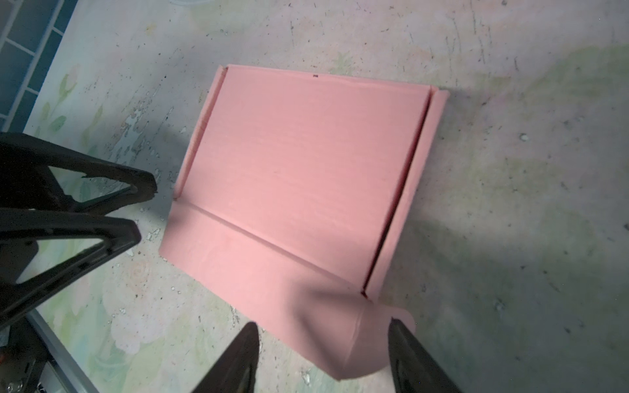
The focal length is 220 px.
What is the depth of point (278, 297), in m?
0.118
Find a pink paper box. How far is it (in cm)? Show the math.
Position in the image: (304, 161)
Edges: (279, 339), (318, 74)
Size in the image = sqrt((318 - 279)**2 + (339 - 74)**2) = 268 px
Physical size ~ 14.2 cm
Depth = focal length * physical size / size in the image = 220 * 14.2 / 268 = 11.7 cm
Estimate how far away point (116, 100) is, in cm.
30.2
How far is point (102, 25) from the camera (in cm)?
36.2
